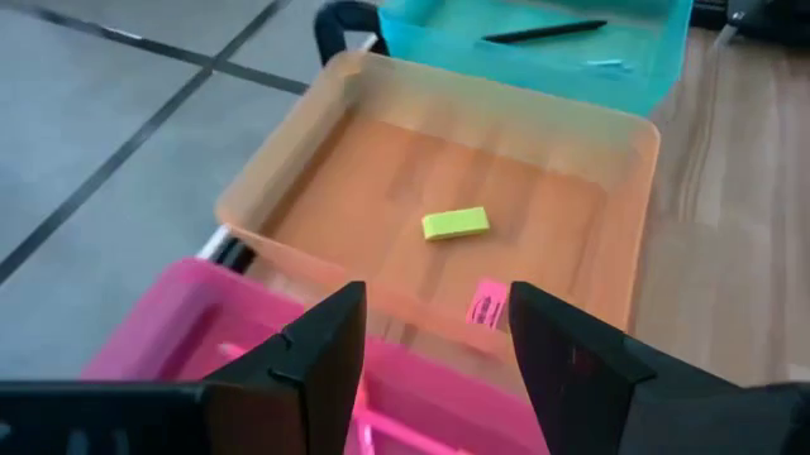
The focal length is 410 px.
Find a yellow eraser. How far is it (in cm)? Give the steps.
Pixel: (454, 224)
Endpoints: (423, 228), (487, 219)
Size in the image = √((487 - 423)² + (228 - 219)²) = 65 px
Real size ≈ 4.9 cm
Depth = focal length × real size / size in the image = 410 × 4.9 / 65 = 30.9 cm
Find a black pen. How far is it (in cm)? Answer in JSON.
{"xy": [544, 32], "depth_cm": 42.4}
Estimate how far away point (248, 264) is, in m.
0.31
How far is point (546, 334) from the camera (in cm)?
8.5
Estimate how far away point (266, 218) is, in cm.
31.7
